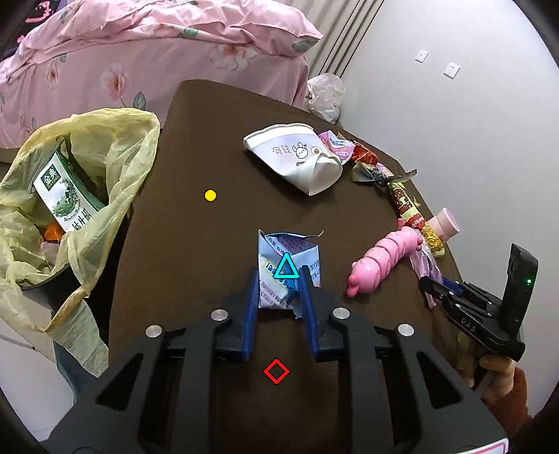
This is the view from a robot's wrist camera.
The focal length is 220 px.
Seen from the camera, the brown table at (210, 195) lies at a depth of 17 centimetres.
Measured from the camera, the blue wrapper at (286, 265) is 13 centimetres away.
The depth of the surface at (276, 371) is 11 centimetres.
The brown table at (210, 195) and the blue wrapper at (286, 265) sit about 9 centimetres from each other.
